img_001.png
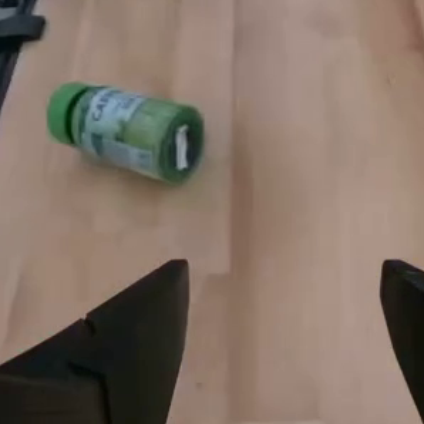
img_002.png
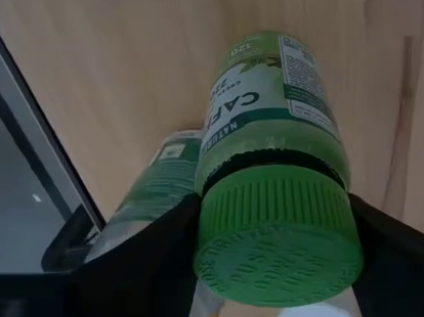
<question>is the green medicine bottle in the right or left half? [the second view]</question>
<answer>right</answer>
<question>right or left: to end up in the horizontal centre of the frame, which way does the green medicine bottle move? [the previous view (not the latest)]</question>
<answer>right</answer>
